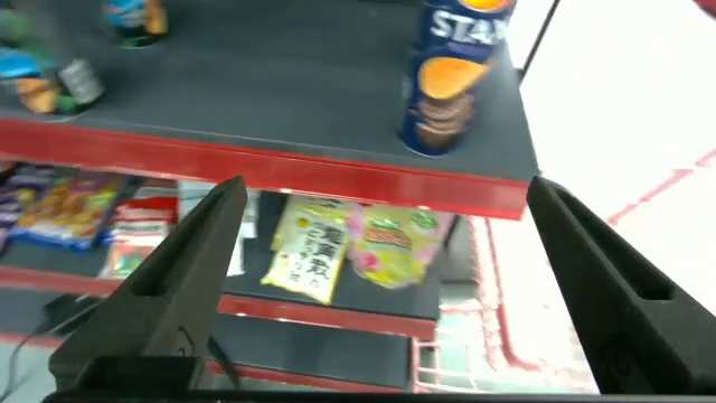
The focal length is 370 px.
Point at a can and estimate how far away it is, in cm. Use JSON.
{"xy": [463, 24], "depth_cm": 23.5}
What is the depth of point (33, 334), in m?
1.00
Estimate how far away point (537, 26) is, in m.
0.69
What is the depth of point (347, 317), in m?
0.69
